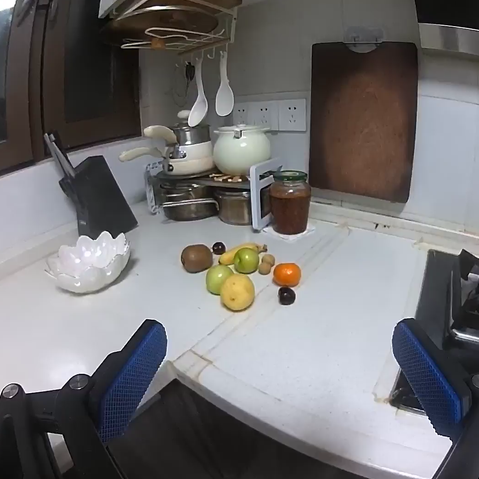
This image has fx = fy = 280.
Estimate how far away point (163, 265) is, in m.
0.564
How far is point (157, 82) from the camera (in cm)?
77.5
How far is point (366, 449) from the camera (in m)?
0.216
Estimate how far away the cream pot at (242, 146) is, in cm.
73.2
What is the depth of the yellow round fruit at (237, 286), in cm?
42.4
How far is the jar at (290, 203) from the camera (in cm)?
67.8
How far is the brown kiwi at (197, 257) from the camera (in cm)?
54.2
